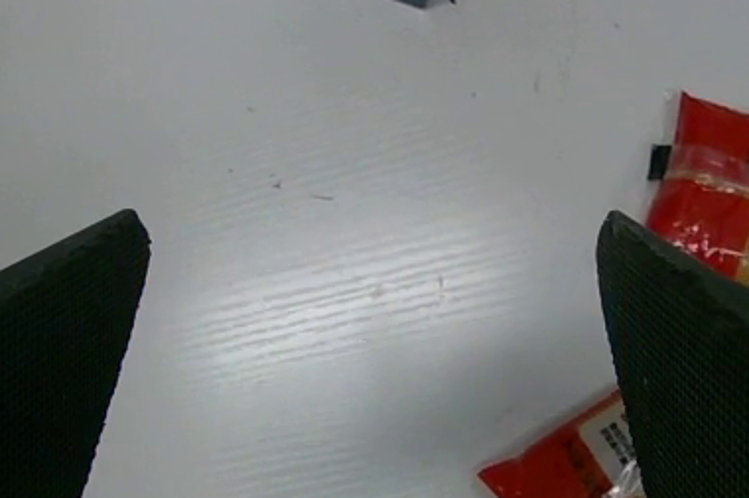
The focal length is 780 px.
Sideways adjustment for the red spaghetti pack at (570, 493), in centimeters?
Right: 7.5cm.
